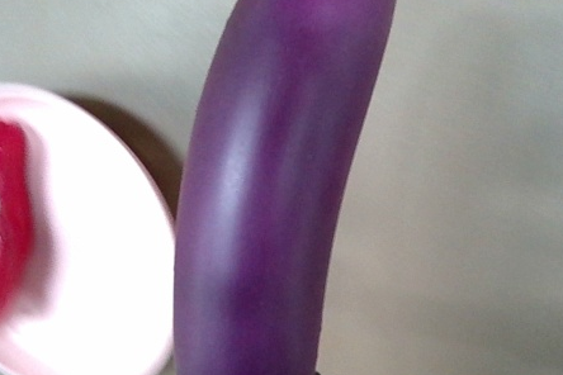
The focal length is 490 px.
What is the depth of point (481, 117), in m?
0.22
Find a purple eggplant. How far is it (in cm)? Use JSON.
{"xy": [285, 96], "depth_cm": 9.3}
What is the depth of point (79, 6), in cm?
26.6
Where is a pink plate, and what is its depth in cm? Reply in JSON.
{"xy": [83, 337], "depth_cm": 32.6}
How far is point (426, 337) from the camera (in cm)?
25.8
